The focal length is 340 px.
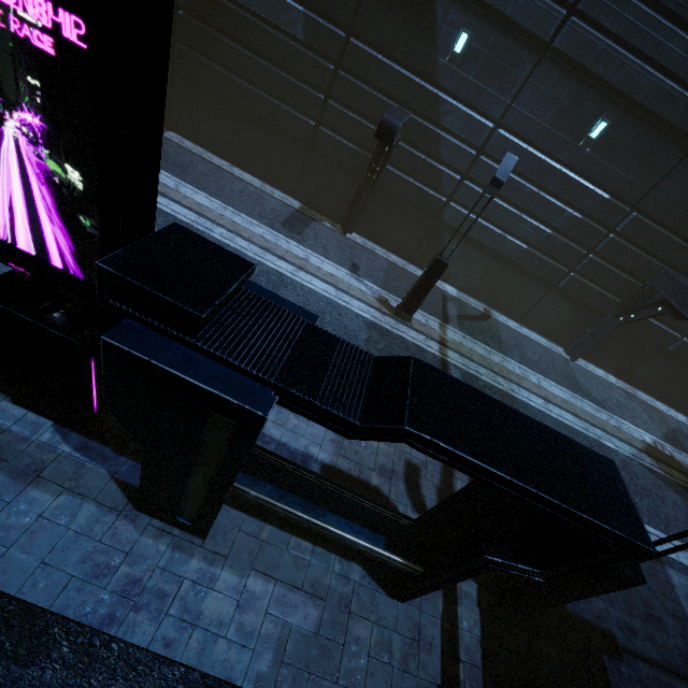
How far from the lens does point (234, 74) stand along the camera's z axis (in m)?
13.1

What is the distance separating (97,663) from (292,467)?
324 cm

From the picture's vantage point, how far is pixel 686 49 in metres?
10.1

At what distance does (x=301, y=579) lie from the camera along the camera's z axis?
5.36m

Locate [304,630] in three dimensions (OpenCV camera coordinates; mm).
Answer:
(-565, 4122, 4949)

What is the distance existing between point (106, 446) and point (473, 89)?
14.7 metres

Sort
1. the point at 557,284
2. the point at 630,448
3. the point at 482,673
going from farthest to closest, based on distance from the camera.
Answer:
the point at 557,284, the point at 630,448, the point at 482,673

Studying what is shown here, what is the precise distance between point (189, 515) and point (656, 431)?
18377 millimetres

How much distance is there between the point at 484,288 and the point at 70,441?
51.3 ft

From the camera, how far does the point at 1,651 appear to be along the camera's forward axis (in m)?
4.10

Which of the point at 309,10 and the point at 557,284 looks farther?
the point at 557,284

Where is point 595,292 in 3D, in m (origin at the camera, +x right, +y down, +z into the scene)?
(10.76, -2.19, 14.74)

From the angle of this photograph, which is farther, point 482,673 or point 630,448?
point 630,448

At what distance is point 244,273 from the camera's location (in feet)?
11.9

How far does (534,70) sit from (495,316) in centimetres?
898

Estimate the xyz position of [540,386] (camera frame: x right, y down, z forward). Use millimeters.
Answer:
(7410, 1604, 12992)

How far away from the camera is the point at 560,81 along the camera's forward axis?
11.3 meters

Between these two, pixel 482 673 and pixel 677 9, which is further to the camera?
pixel 677 9

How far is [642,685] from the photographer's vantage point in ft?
21.5

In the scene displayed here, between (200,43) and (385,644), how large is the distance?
18.3 m

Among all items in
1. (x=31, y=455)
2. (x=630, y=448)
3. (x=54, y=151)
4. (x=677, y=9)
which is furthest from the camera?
(x=630, y=448)

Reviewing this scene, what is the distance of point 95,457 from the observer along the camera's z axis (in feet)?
17.5

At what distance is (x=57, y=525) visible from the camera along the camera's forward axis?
4.60 meters
